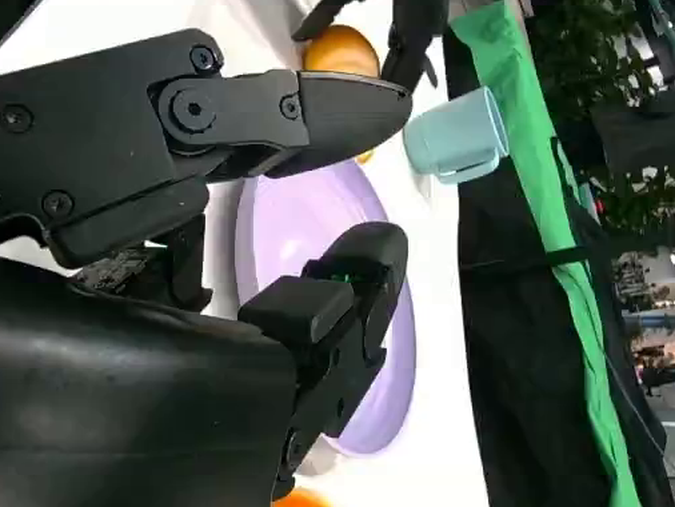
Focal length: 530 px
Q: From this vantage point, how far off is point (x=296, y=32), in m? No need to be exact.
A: 0.36 meters
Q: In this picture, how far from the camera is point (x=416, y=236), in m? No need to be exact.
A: 0.50 meters
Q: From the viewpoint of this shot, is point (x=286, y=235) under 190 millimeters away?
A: no
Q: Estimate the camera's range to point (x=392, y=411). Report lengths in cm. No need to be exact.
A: 33 centimeters
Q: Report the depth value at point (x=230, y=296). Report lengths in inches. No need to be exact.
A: 10 inches
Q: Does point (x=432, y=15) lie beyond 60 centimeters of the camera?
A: no
